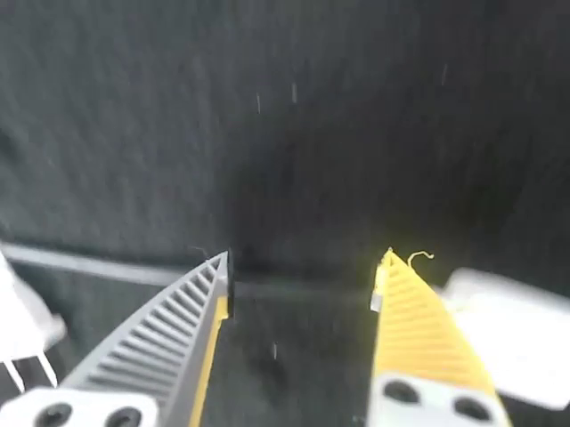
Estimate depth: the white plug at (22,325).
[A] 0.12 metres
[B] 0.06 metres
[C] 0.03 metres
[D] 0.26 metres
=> A
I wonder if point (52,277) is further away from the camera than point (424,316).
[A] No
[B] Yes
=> B
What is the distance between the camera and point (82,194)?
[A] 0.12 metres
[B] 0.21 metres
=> A
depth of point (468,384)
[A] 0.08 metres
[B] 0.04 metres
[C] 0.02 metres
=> A
